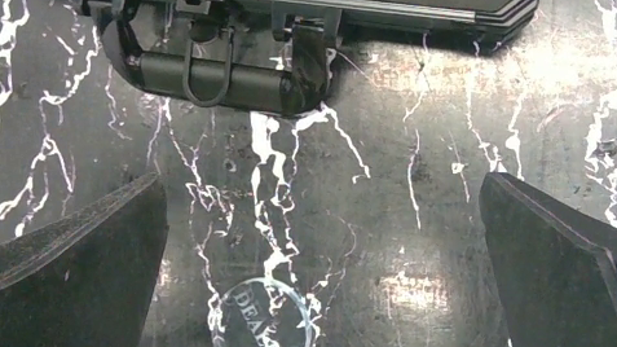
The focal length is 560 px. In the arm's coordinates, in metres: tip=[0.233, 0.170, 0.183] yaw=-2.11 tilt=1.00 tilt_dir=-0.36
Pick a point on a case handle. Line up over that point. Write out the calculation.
Case handle: pixel (216, 75)
Going straight down, the gripper lands at: (397, 174)
Error right in the picture ~ -0.096 m
Error up in the picture ~ 0.055 m
Picture right, in the arm's axes = (cos(yaw), sin(yaw)) = (cos(-2.11), sin(-2.11)) = (-0.513, -0.858)
Picture up, in the arm's axes = (-sin(yaw), cos(yaw)) = (0.858, -0.513)
Move = error right * picture right + error up * picture up = -0.096 * (-0.513, -0.858) + 0.055 * (0.858, -0.513) = (0.096, 0.054) m
Goal = tip + move = (0.233, 0.170) + (0.096, 0.054) = (0.329, 0.224) m
Distance to move = sqrt(0.096**2 + 0.054**2) = 0.110 m
Lined up to begin with (within 0.02 m)? 0.110 >= 0.02, so no
